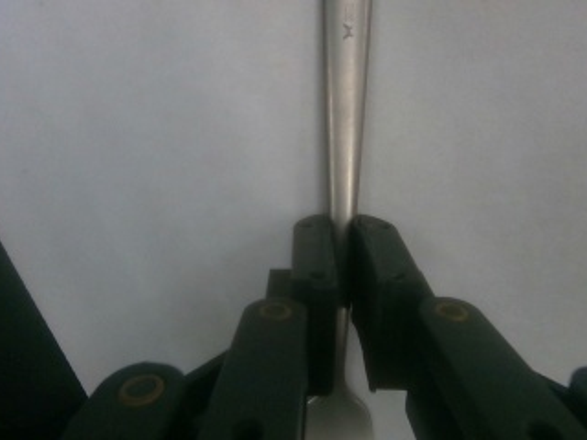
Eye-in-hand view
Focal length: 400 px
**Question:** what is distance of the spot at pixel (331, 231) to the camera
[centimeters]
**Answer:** 8.9 cm, roughly.

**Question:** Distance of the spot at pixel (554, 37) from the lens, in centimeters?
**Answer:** Close to 10.3 cm.

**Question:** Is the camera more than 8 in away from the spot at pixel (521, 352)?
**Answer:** No

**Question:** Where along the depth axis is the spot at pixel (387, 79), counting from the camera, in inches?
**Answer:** Looks like 4.1 in.

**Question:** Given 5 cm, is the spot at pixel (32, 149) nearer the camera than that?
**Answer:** No

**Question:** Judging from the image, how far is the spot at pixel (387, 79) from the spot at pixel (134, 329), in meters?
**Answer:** 0.099 m

